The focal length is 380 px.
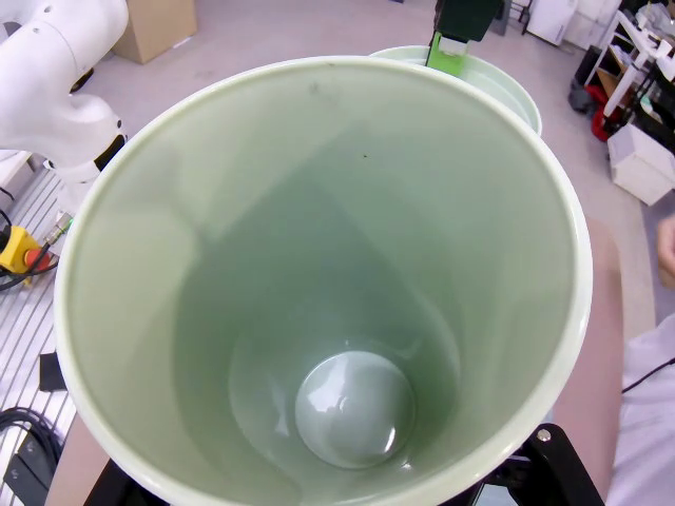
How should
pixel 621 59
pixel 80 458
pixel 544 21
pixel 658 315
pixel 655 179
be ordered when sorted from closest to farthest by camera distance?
pixel 80 458 < pixel 658 315 < pixel 655 179 < pixel 621 59 < pixel 544 21

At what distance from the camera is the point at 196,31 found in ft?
7.351

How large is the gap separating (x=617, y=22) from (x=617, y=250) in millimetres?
2632

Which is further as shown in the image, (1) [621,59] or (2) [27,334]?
(1) [621,59]

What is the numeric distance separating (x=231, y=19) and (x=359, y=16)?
946 millimetres

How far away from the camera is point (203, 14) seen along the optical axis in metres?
2.379

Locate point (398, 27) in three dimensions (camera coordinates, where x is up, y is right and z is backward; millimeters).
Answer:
(1689, 400, -2385)

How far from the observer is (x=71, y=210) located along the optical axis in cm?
48.8

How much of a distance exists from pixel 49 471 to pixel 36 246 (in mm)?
379

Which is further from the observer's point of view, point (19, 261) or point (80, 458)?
point (19, 261)

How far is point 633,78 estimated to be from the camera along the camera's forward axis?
166.3 centimetres

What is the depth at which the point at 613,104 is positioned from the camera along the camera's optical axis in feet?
6.160

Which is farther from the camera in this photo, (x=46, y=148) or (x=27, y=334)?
(x=27, y=334)

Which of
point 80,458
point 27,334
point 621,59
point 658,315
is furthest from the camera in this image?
point 621,59

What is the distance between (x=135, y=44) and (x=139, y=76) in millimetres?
238

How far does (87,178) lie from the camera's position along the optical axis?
1.376 feet

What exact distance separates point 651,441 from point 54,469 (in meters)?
0.809

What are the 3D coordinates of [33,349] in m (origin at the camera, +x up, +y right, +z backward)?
(-0.142, -0.504, -0.465)

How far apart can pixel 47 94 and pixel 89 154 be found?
11.7 cm

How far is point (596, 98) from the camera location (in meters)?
2.051

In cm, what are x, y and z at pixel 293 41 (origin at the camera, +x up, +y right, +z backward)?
(142.7, -31.7, -218.2)

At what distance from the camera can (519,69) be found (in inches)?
89.39

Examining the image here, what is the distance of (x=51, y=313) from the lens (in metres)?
0.499
